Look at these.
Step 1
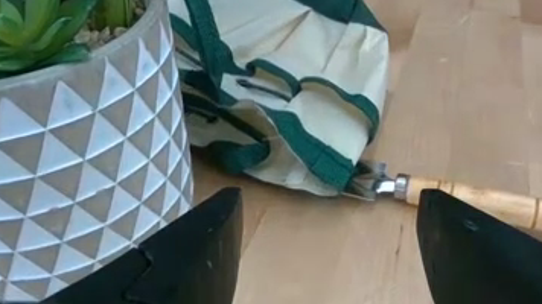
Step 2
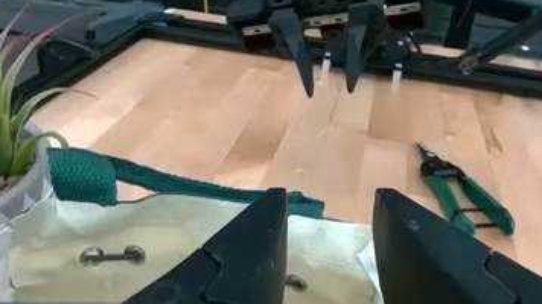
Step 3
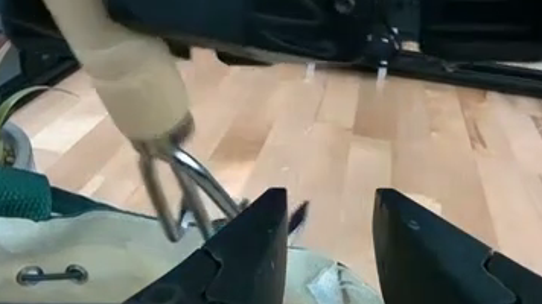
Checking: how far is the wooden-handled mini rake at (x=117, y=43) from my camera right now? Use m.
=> 0.098 m
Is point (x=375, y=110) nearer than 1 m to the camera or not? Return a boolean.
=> true
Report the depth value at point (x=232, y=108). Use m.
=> 0.624 m
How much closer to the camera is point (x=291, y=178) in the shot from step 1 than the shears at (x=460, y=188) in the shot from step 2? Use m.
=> 0.219 m
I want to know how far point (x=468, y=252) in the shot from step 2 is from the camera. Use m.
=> 0.074 m
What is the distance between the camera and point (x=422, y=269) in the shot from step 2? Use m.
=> 0.078 m
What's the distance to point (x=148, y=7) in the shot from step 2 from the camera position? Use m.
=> 0.882 m
